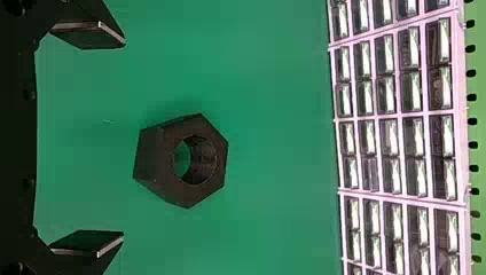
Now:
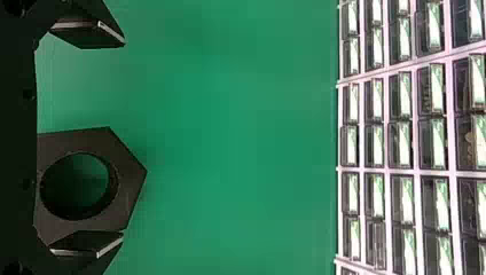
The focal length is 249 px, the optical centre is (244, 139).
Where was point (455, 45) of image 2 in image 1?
[427, 10]
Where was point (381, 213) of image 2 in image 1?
[373, 151]
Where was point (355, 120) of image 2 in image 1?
[348, 78]
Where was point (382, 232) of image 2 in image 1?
[375, 165]
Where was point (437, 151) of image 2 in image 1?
[415, 97]
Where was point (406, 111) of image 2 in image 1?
[390, 68]
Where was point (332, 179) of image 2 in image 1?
[331, 129]
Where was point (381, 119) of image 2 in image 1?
[369, 76]
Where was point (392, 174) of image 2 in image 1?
[380, 119]
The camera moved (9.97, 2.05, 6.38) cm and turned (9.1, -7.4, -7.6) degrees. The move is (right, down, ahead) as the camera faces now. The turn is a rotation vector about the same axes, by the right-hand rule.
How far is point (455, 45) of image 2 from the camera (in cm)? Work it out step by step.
In image 1: (427, 10)
Lens distortion: small
With the camera's turn undone = (427, 10) rotated by (-9.1, 7.4, 7.6) degrees = (482, 73)
Disparity in y = 73 - 45 = 28 px
Pixels from centre = 73 - 139 = -66 px
Depth = (focal length × move down - pixels from centre × move ahead) / disparity = (249 × 2.05 - (-66) × 6.38) / 28 = (510.45 - (-421.08)) / 28 = 931.53 / 28 = 33.3 cm
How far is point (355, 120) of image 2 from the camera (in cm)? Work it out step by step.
In image 1: (348, 78)
Lens distortion: small
With the camera's turn undone = (348, 78) rotated by (-9.1, 7.4, 7.6) degrees = (390, 133)
Disparity in x = 390 - 355 = 35 px
Pixels from centre = 390 - 244 = 146 px
Depth = (focal length × move right - pixels from centre × move ahead) / disparity = (249 × 9.97 - 146 × 6.38) / 35 = (2482.53 - 931.48) / 35 = 1551.05 / 35 = 44.3 cm
